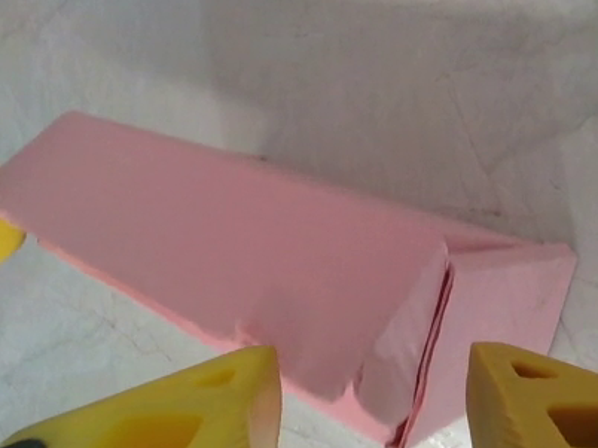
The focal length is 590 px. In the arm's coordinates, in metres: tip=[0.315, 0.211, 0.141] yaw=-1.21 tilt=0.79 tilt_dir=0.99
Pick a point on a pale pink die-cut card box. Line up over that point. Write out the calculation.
Pale pink die-cut card box: at (371, 292)
Where the gripper would land: (454, 346)
Offset right in the image ~ -0.012 m
Offset up in the image ~ 0.011 m
Image right, in the arm's axes = (cos(yaw), sin(yaw)) = (cos(-1.21), sin(-1.21)) = (0.353, -0.936)
Image up, in the arm's axes = (-sin(yaw), cos(yaw)) = (0.936, 0.353)
Move = offset right * image right + offset up * image up = -0.012 * (0.353, -0.936) + 0.011 * (0.936, 0.353) = (0.006, 0.015) m
Goal = tip + move = (0.315, 0.211) + (0.006, 0.015) = (0.321, 0.226) m
Distance to move = sqrt(0.006**2 + 0.015**2) = 0.016 m
Lined up to begin with (within 0.02 m)? 0.016 < 0.02, so yes
